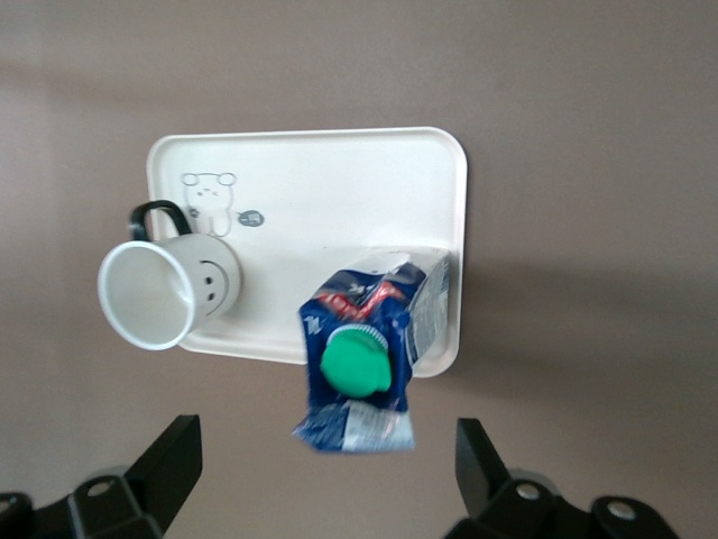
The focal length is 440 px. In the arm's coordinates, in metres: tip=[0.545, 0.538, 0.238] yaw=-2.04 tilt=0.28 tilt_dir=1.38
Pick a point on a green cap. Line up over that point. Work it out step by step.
Green cap: at (355, 365)
Going straight down, the gripper lands at: (363, 379)
Gap right in the image ≈ -0.004 m
Gap up in the image ≈ 0.007 m
Image right, in the arm's axes = (cos(yaw), sin(yaw)) = (cos(-2.04), sin(-2.04)) = (-0.452, -0.892)
Image up, in the arm's axes = (-sin(yaw), cos(yaw)) = (0.892, -0.452)
Move = gap right × image right + gap up × image up = -0.004 × (-0.452, -0.892) + 0.007 × (0.892, -0.452) = (0.008, 0.000) m
New position = tip + move = (0.545, 0.538) + (0.008, 0.000) = (0.553, 0.538) m
Distance to move = √(0.008² + 0.000²) = 0.008 m
Already lined up (within 0.02 m)? 0.008 < 0.02, so yes
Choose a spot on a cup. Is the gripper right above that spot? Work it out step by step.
Cup: at (160, 289)
Going straight down, the gripper lands at: (363, 379)
Gap right in the image ≈ -0.248 m
Gap up in the image ≈ -0.007 m, ignoring height (the point only appears above the landing spot because of the viewpoint)
Image right, in the arm's axes = (cos(yaw), sin(yaw)) = (cos(-2.04), sin(-2.04)) = (-0.452, -0.892)
Image up, in the arm's axes = (-sin(yaw), cos(yaw)) = (0.892, -0.452)
Move = gap right × image right + gap up × image up = -0.248 × (-0.452, -0.892) + (-0.007) × (0.892, -0.452) = (0.106, 0.224) m
New position = tip + move = (0.545, 0.538) + (0.106, 0.224) = (0.651, 0.762) m
Distance to move = √(0.106² + 0.224²) = 0.248 m
Lined up (within 0.02 m)? 0.248 ≥ 0.02, so no
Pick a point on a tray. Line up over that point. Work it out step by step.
Tray: at (300, 201)
Going straight down, the gripper lands at: (363, 379)
Gap right in the image ≈ -0.111 m
Gap up in the image ≈ 0.077 m
Image right, in the arm's axes = (cos(yaw), sin(yaw)) = (cos(-2.04), sin(-2.04)) = (-0.452, -0.892)
Image up, in the arm's axes = (-sin(yaw), cos(yaw)) = (0.892, -0.452)
Move = gap right × image right + gap up × image up = -0.111 × (-0.452, -0.892) + 0.077 × (0.892, -0.452) = (0.119, 0.064) m
New position = tip + move = (0.545, 0.538) + (0.119, 0.064) = (0.664, 0.602) m
Distance to move = √(0.119² + 0.064²) = 0.135 m
Already lined up (within 0.02 m)? 0.135 ≥ 0.02, so no
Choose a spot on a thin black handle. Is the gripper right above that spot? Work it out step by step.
Thin black handle: at (138, 227)
Going straight down, the gripper lands at: (363, 379)
Gap right in the image ≈ -0.229 m
Gap up in the image ≈ 0.058 m
Image right, in the arm's axes = (cos(yaw), sin(yaw)) = (cos(-2.04), sin(-2.04)) = (-0.452, -0.892)
Image up, in the arm's axes = (-sin(yaw), cos(yaw)) = (0.892, -0.452)
Move = gap right × image right + gap up × image up = -0.229 × (-0.452, -0.892) + 0.058 × (0.892, -0.452) = (0.155, 0.178) m
New position = tip + move = (0.545, 0.538) + (0.155, 0.178) = (0.700, 0.716) m
Distance to move = √(0.155² + 0.178²) = 0.236 m
Lined up (within 0.02 m)? 0.236 ≥ 0.02, so no
